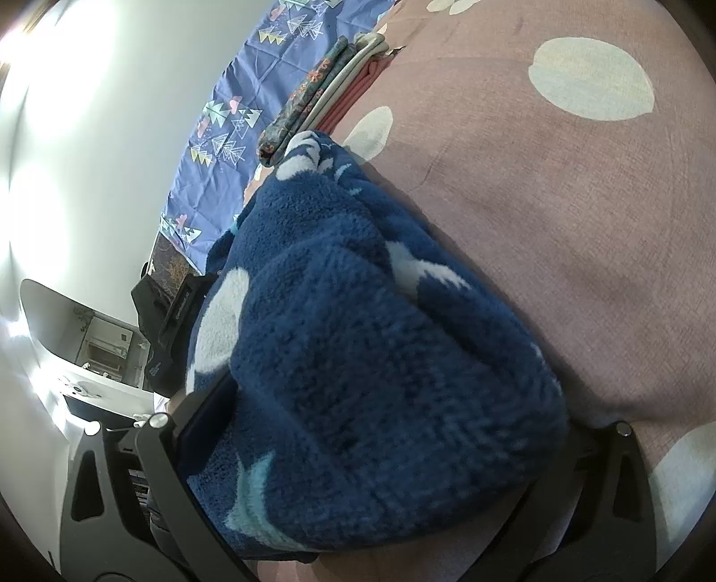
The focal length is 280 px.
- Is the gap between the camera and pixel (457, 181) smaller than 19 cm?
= Yes
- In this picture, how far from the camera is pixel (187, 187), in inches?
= 39.6
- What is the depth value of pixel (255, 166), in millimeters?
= 952
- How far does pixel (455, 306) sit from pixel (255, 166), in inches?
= 42.7
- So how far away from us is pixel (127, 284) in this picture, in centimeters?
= 134.7
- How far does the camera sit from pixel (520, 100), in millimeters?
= 95
